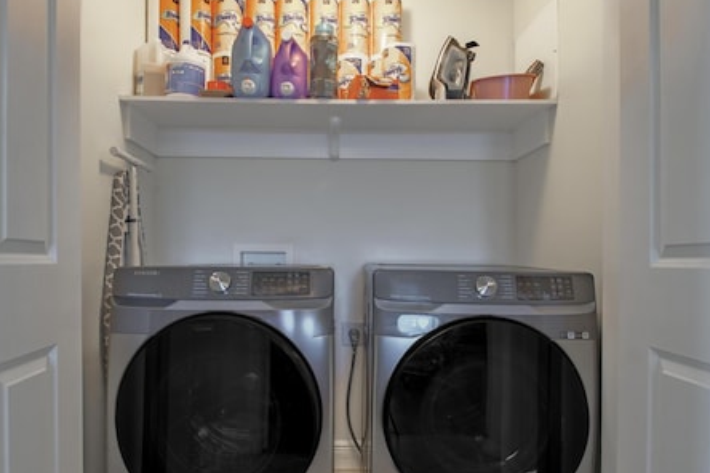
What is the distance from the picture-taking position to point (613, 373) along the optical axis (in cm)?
112

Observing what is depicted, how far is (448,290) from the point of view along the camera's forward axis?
124 cm

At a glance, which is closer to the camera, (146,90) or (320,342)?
(320,342)

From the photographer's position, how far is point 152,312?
1197 millimetres

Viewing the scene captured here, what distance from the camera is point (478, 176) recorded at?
206cm

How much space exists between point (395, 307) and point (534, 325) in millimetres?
395

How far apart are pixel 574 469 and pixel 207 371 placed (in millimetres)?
1069

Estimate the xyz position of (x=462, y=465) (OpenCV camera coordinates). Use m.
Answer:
(0.31, 0.65, 1.20)

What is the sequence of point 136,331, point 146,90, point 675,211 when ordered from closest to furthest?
point 675,211, point 136,331, point 146,90

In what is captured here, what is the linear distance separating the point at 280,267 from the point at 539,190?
1.13 metres

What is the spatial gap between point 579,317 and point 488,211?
0.89m

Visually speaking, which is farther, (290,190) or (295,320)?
(290,190)

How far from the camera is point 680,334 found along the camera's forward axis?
0.83 m

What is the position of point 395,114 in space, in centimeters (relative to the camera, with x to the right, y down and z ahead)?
(16, -47, 175)

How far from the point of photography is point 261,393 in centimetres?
119

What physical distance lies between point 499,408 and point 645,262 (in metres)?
0.55

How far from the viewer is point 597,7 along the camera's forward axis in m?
1.45

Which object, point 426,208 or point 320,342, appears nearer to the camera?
point 320,342

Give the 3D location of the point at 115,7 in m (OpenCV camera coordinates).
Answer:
(-0.86, -0.82, 1.64)

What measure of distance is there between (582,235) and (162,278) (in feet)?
4.42

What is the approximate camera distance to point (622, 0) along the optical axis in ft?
3.51

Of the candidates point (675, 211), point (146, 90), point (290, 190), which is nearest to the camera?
point (675, 211)

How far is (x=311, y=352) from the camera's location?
1196mm
